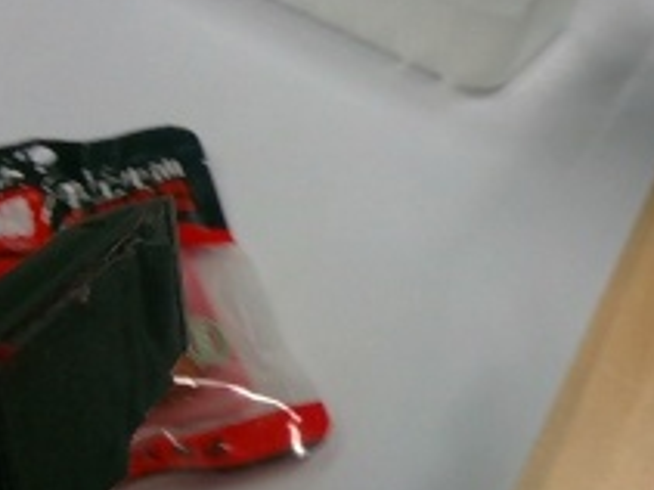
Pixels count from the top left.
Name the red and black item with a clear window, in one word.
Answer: Packet
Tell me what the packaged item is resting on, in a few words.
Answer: A pale grey-white surface
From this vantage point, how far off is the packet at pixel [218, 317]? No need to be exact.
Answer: 242 millimetres.
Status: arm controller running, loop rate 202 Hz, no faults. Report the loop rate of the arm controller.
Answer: The arm controller's loop rate is 202 Hz.
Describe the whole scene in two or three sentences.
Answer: A red and black packet with a clear section lies on a pale grey-white surface at the left, partly hidden by a dark object in front of it. Part of a pale, translucent-looking object shows at the top, and a tan strip runs along the right edge. The image is somewhat blurry.
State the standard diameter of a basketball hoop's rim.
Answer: A standard basketball rim is 18 inches (about 46 cm) in diameter.
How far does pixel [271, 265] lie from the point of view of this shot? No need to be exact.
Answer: 265 millimetres.
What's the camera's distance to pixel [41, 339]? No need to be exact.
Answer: 68 millimetres.
